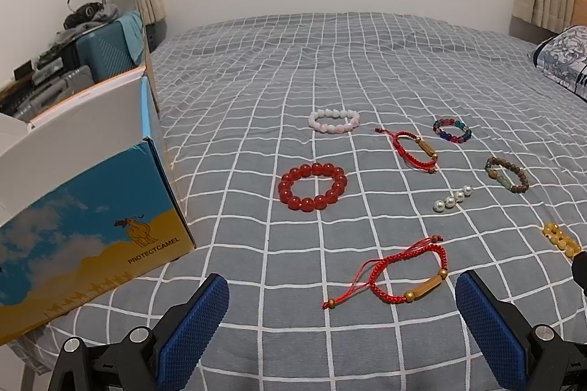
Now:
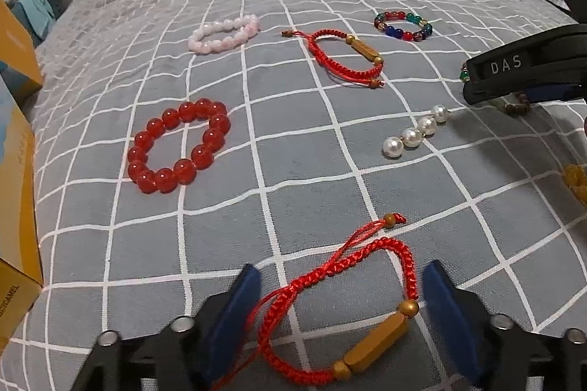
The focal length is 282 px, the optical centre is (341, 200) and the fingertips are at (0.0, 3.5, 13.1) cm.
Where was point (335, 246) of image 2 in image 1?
[407, 246]
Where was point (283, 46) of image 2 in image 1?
[377, 139]
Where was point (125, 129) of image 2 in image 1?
[272, 169]
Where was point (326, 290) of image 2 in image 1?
[402, 264]
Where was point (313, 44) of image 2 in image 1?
[396, 141]
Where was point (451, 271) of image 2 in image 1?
[465, 262]
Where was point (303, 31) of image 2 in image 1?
[388, 129]
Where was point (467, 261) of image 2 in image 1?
[474, 257]
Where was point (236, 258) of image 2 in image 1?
[354, 244]
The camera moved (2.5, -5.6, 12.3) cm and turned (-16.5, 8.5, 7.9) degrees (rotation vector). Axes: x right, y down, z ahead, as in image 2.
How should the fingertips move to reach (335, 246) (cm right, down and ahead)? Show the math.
In image 1: (407, 246)
Lens distortion: small
Without the rotation = (407, 246) rotated by (16.5, -8.5, -7.9) degrees = (364, 158)
Parallax in y = 158 - 246 = -88 px
Pixels from centre = 158 - 200 = -42 px
Depth = (focal length · move down - pixels from centre · move ahead) / parallax = (282 · (-5.6) - (-42) · 12.3) / (-88) = (-1579.2 - (-516.6)) / (-88) = -1062.6 / (-88) = 12.1 cm
Right of the camera = (x - centre x) · depth / focal length = (335 - 341) · 12.1 / 282 = -0.3 cm
Down from the camera = (y - centre y) · depth / focal length = (246 - 200) · 12.1 / 282 = 2.0 cm
Offset = (right, down, depth) - fingertips = (-0.3, 2.0, 12.1) - (0.0, 3.5, 13.1) = (-0.3, -1.5, -1.0) cm
Between the fingers? maybe
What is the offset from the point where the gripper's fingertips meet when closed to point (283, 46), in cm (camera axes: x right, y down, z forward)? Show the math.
In image 1: (377, 139)
Lens distortion: too large to triangulate
Depth ≈ 20.4 cm
Right of the camera ≈ -4.8 cm
Down from the camera ≈ -12.7 cm
Offset = (right, down, depth) - fingertips = (-4.8, -12.7, 20.4) - (0.0, 3.5, 13.1) = (-4.8, -16.2, 7.3) cm
Between the fingers? no
